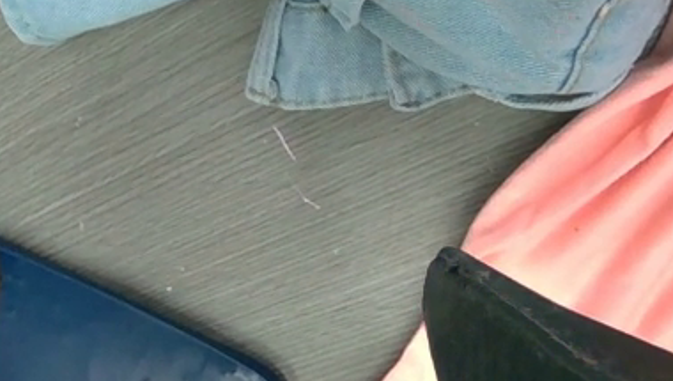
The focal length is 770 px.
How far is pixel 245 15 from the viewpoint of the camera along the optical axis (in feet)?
1.019

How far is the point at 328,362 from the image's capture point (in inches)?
12.86

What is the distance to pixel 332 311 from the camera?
322 mm

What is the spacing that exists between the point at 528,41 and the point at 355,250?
0.121 metres

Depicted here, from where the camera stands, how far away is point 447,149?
302mm

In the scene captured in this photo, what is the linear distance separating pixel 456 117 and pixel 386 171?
0.109 feet

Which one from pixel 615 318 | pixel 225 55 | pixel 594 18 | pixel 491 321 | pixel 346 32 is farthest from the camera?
pixel 225 55

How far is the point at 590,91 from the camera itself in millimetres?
247

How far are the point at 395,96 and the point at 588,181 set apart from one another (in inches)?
2.79

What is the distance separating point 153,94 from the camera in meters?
0.326

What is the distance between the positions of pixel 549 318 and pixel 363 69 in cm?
17.8

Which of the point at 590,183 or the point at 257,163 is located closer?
the point at 590,183

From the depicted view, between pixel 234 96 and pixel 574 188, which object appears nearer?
pixel 574 188

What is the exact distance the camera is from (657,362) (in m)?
0.096

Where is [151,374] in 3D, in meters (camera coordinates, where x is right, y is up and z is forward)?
(-0.085, -0.084, 0.344)

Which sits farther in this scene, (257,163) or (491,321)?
(257,163)

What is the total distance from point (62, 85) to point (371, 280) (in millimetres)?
162

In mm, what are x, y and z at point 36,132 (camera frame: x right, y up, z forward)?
(-140, 27, 341)

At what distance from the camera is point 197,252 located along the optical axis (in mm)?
332

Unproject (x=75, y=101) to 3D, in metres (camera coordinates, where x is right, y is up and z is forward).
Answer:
(-0.119, 0.040, 0.334)

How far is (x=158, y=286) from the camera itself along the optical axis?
0.340 metres

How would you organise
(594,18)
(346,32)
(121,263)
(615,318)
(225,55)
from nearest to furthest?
(594,18) → (346,32) → (615,318) → (225,55) → (121,263)

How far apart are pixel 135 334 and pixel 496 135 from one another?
17.9 cm
